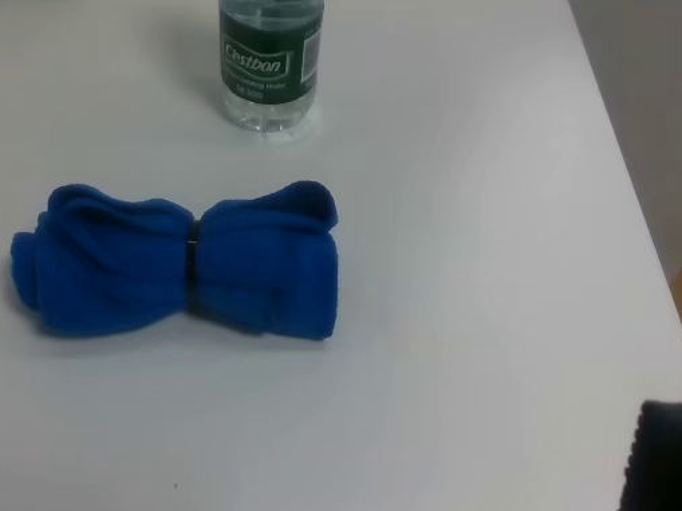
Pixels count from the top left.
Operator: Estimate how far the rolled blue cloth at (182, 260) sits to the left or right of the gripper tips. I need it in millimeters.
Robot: 43 mm left
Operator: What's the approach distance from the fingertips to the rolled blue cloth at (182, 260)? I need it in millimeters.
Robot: 268 mm
